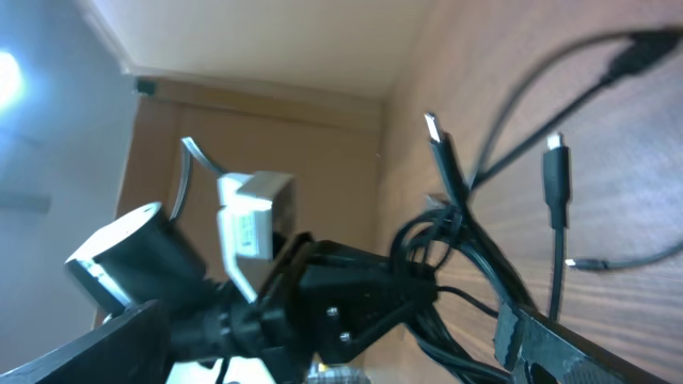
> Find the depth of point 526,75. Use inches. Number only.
14.1
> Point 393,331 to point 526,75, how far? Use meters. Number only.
0.547
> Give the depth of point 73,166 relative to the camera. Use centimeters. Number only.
107.4
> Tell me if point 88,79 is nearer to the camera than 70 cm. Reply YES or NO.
NO
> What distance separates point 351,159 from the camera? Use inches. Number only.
41.0
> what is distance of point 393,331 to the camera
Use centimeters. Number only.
71.2
